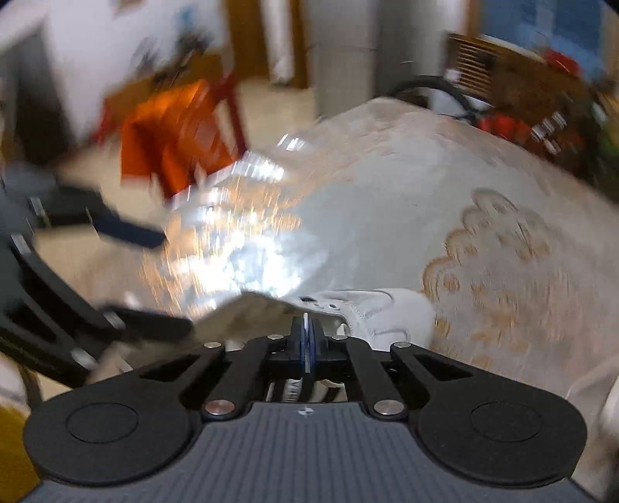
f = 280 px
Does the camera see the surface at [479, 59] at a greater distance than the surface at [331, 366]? Yes
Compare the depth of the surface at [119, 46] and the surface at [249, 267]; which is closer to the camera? The surface at [249, 267]
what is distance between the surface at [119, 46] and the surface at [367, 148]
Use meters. About 3.781 m
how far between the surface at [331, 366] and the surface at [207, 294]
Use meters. About 0.217 m
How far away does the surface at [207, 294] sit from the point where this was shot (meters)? About 0.274 m
